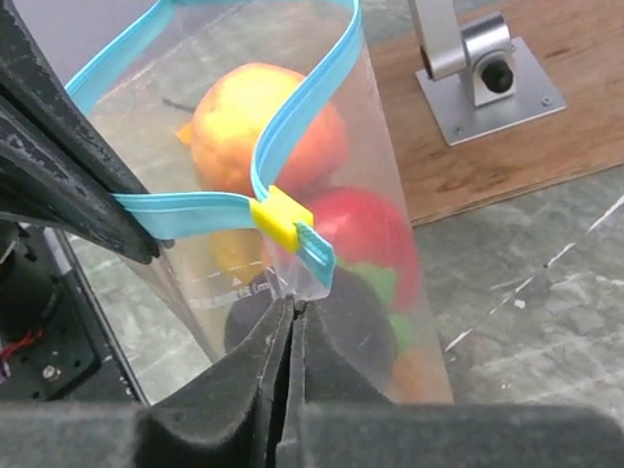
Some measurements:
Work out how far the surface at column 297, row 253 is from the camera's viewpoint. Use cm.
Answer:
14.1 centimeters or so.
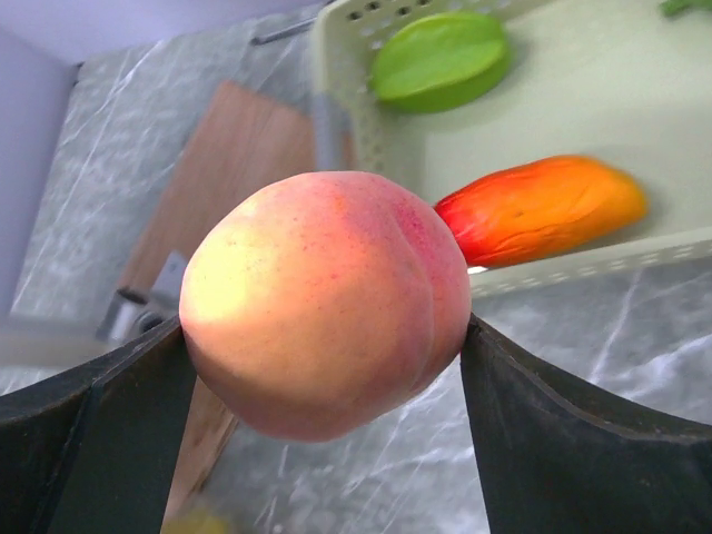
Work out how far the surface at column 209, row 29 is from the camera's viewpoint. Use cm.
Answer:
53.3 centimeters or so.
